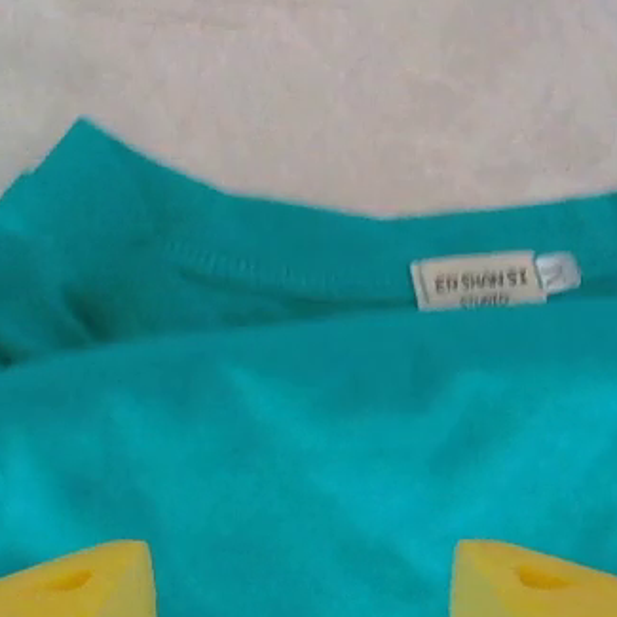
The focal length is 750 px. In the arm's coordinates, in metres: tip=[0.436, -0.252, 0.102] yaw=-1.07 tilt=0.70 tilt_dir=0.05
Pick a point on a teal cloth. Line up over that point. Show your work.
Teal cloth: at (204, 373)
Going straight down, the gripper lands at: (211, 529)
Offset right in the image ≈ -0.003 m
Offset up in the image ≈ 0.029 m
Image right, in the arm's axes = (cos(yaw), sin(yaw)) = (cos(-1.07), sin(-1.07)) = (0.480, -0.877)
Image up, in the arm's axes = (-sin(yaw), cos(yaw)) = (0.877, 0.480)
Move = offset right × image right + offset up × image up = -0.003 × (0.480, -0.877) + 0.029 × (0.877, 0.480) = (0.024, 0.017) m
Target = tip + move = (0.436, -0.252) + (0.024, 0.017) = (0.460, -0.235) m
Distance to move = √(0.024² + 0.017²) = 0.029 m
Lined up before moving (within 0.02 m)? 0.029 ≥ 0.02, so no
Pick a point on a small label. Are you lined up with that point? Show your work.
Small label: at (500, 278)
Going straight down, the gripper lands at: (211, 529)
Offset right in the image ≈ 0.081 m
Offset up in the image ≈ 0.056 m
Image right, in the arm's axes = (cos(yaw), sin(yaw)) = (cos(-1.07), sin(-1.07)) = (0.480, -0.877)
Image up, in the arm's axes = (-sin(yaw), cos(yaw)) = (0.877, 0.480)
Move = offset right × image right + offset up × image up = 0.081 × (0.480, -0.877) + 0.056 × (0.877, 0.480) = (0.088, -0.044) m
Target = tip + move = (0.436, -0.252) + (0.088, -0.044) = (0.524, -0.296) m
Distance to move = √(0.088² + (-0.044)²) = 0.098 m
Lined up (within 0.02 m)? 0.098 ≥ 0.02, so no
